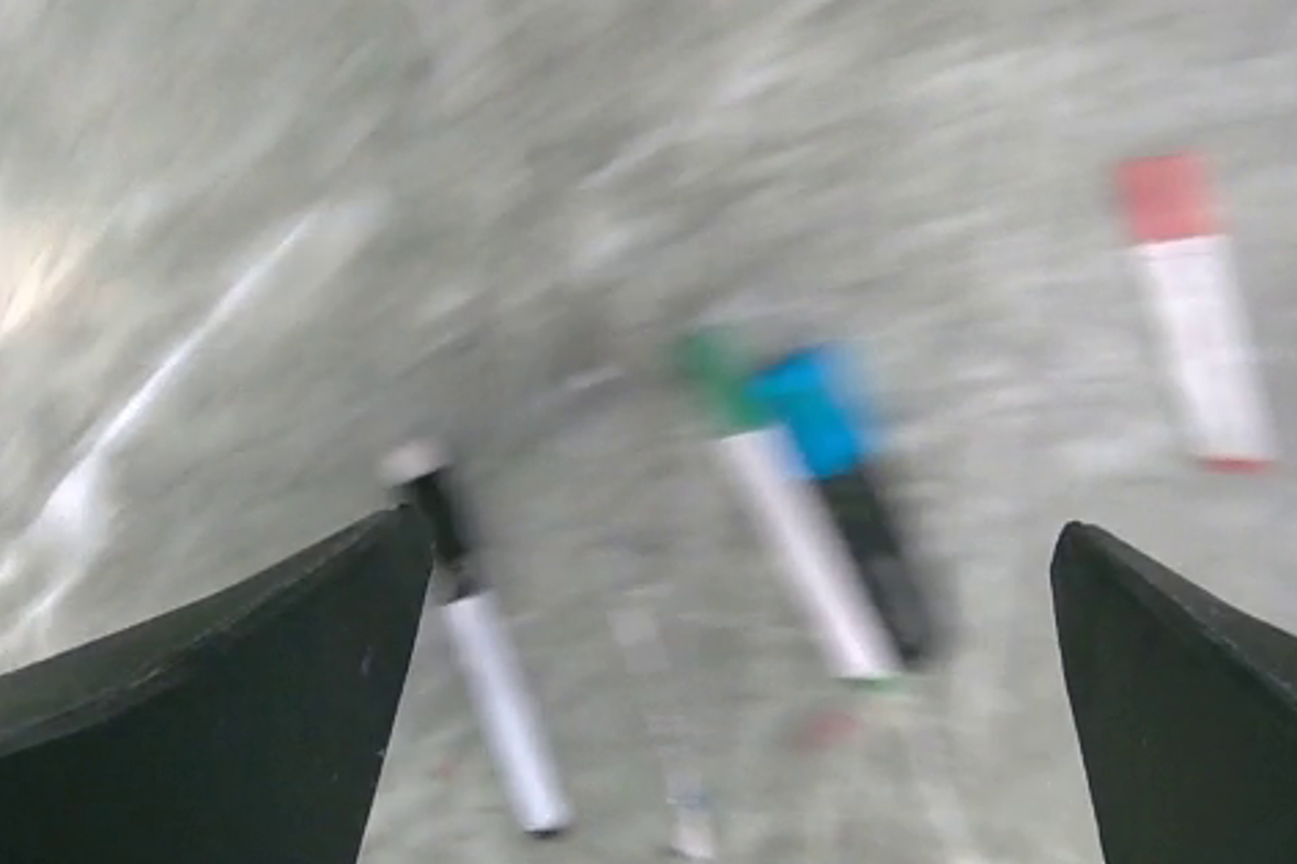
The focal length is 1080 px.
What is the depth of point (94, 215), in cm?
23.1
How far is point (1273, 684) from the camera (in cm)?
9.0
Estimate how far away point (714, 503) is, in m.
0.306
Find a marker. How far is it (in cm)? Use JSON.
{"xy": [418, 470], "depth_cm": 26.7}
